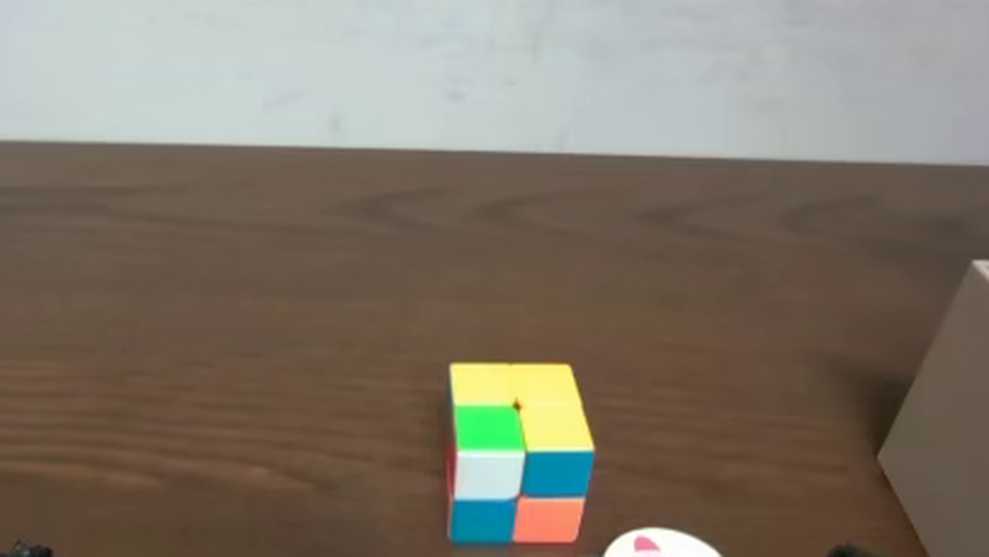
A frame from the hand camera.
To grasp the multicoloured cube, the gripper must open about 50 mm.
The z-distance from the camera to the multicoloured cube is 279 mm.
